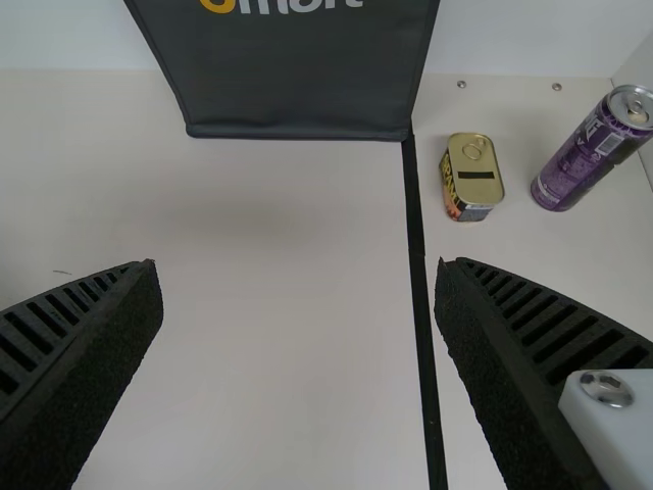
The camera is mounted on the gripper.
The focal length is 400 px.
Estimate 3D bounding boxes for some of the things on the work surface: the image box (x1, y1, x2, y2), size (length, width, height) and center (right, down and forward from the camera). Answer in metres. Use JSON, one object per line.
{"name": "small rectangular tin can", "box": [440, 133, 504, 222], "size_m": [0.102, 0.064, 0.049], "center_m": [0.168, -0.077, 0.485]}

